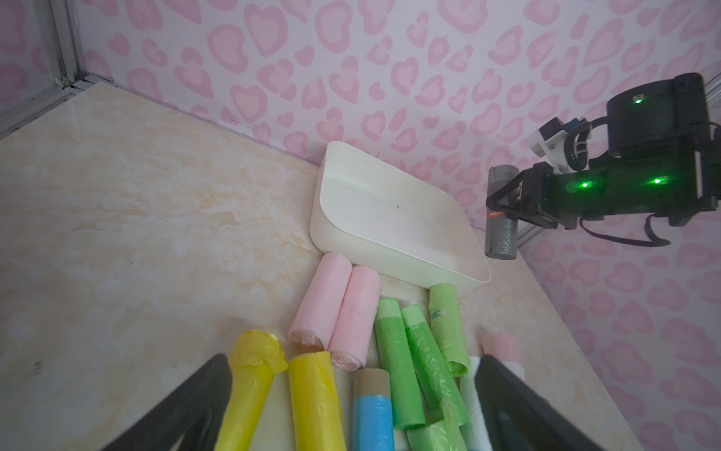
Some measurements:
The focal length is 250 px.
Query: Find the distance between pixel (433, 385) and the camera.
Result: 32.8 cm
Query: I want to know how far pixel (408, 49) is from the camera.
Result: 48.2 cm
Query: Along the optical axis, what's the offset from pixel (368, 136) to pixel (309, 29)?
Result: -14.2 cm
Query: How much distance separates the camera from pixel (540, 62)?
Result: 51.6 cm
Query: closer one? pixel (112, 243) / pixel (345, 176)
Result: Pixel (112, 243)
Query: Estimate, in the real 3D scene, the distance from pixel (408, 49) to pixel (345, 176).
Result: 26.4 cm
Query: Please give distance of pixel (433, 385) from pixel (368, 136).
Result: 47.5 cm
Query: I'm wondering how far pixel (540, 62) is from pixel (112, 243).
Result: 77.6 cm
